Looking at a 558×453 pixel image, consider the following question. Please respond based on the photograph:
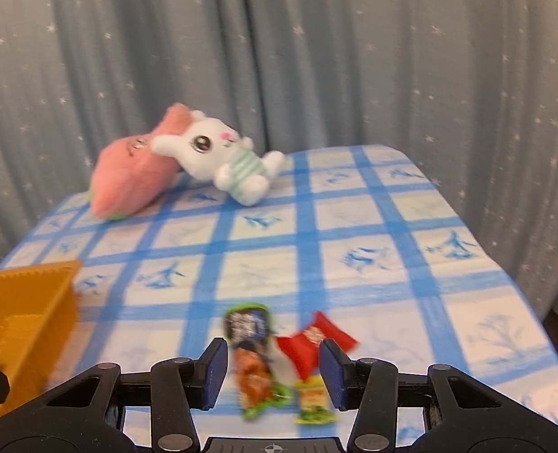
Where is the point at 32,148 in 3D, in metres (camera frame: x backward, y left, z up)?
(-0.730, 0.675, 0.240)

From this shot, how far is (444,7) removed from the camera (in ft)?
1.804

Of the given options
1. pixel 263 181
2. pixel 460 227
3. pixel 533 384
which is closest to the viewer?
pixel 533 384

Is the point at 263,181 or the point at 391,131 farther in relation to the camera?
the point at 391,131

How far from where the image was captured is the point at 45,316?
0.883 ft

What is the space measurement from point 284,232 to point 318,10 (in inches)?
19.59

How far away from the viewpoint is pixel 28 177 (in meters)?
0.778

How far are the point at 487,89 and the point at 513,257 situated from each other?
1.907ft

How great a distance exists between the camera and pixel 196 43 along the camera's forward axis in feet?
1.915

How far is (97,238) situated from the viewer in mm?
522

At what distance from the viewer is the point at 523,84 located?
0.664m

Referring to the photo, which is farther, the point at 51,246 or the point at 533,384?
the point at 51,246

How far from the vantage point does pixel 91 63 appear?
62.9 cm

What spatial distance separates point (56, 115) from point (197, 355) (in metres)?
0.752

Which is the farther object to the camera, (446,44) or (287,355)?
(446,44)

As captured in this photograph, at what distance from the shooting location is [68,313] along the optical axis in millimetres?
327

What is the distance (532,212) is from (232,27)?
97.3 centimetres

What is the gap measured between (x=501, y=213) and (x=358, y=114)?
22.82 inches

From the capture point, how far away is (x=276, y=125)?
2.390 ft

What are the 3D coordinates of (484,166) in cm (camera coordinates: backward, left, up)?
(-79.6, -56.6, 18.2)

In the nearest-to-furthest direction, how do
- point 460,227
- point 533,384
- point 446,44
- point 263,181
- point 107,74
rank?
1. point 533,384
2. point 460,227
3. point 263,181
4. point 446,44
5. point 107,74

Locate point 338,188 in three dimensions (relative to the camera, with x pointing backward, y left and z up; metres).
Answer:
(-0.535, -0.095, 0.062)

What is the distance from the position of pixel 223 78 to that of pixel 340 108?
0.266 m
